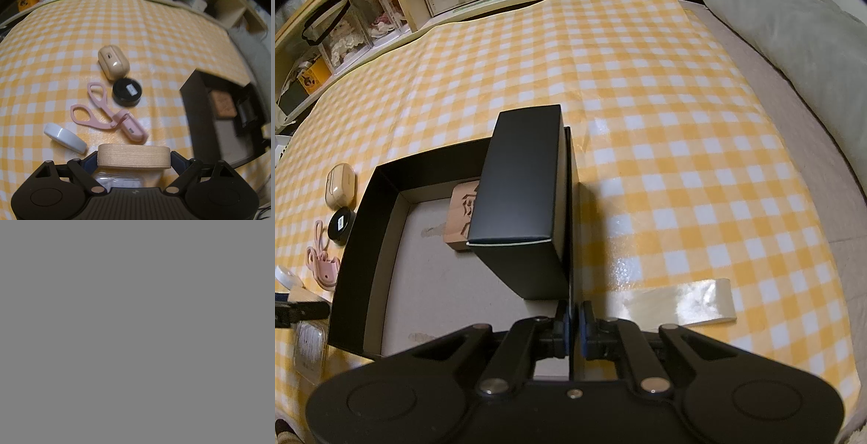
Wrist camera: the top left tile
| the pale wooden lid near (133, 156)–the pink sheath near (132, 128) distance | 4.6 centimetres |
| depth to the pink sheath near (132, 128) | 16.2 centimetres |
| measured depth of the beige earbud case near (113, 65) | 18.8 centimetres |
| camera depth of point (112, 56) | 18.9 centimetres |
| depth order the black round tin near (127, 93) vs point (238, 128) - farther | point (238, 128) |
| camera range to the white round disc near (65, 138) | 12.3 centimetres |
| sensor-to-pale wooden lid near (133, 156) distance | 12.4 centimetres |
